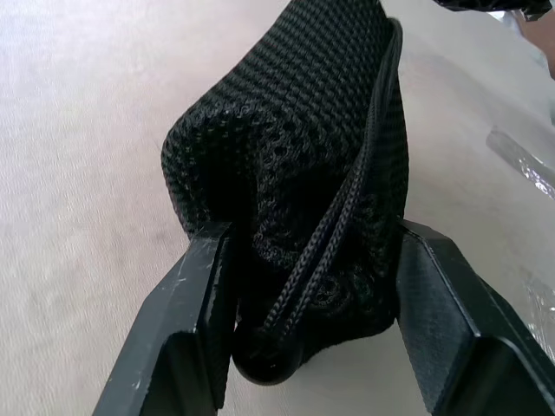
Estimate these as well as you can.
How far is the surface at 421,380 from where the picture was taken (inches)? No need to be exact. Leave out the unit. 3
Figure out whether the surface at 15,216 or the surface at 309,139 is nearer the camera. surface at 309,139
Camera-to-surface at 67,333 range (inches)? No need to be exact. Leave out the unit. 4
